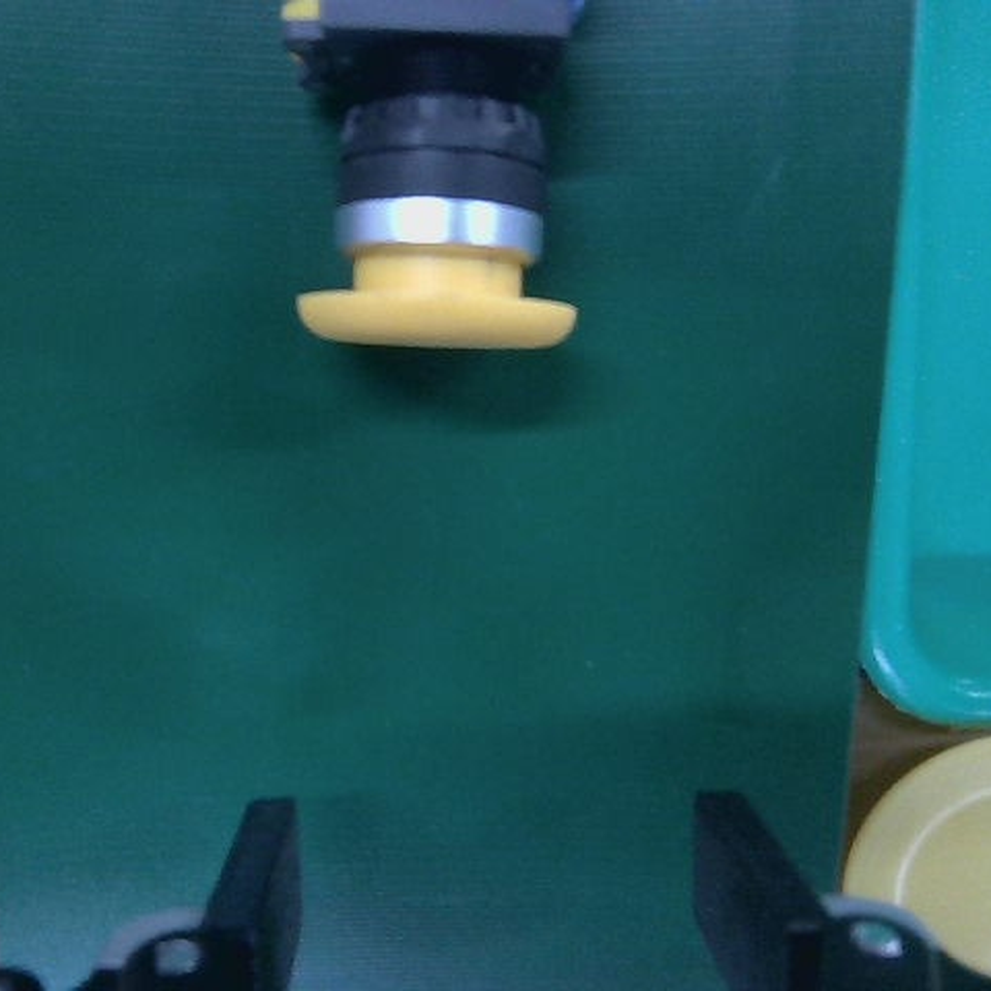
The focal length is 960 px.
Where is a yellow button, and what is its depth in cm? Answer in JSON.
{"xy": [440, 314], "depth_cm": 12.9}
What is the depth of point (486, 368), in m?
0.152
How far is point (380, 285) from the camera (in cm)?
13.1
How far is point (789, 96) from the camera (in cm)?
14.5
